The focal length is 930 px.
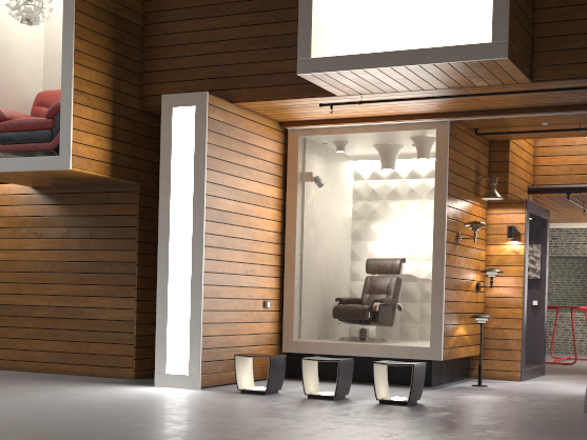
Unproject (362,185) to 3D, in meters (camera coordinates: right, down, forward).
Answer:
(0.93, -0.46, 12.72)

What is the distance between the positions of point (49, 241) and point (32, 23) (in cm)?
249

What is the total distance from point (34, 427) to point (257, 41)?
515 centimetres

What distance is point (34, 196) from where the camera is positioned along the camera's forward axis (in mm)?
11454

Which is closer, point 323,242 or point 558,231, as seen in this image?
point 323,242

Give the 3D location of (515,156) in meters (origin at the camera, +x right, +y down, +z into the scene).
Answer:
(2.91, -0.83, 12.20)

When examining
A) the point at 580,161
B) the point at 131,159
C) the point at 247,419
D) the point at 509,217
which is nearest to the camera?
the point at 247,419

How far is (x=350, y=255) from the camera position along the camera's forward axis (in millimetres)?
12678

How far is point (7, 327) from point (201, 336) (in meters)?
3.09

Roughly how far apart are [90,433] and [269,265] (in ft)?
15.9

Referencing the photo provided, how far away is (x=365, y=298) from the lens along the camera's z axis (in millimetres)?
12046

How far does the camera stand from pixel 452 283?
10631mm

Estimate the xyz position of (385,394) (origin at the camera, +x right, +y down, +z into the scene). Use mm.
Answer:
(880, 1674, 8839)

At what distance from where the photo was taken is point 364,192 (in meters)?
12.7

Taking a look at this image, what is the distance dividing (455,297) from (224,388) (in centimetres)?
293

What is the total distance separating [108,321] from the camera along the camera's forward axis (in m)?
10.8

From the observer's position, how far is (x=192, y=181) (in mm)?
9875

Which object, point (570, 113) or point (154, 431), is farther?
point (570, 113)

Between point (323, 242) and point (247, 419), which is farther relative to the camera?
point (323, 242)

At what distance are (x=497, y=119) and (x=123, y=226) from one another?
443cm

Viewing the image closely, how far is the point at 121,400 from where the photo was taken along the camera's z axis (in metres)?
8.45

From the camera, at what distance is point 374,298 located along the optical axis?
11928mm

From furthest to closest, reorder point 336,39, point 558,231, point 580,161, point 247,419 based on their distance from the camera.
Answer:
1. point 558,231
2. point 580,161
3. point 336,39
4. point 247,419
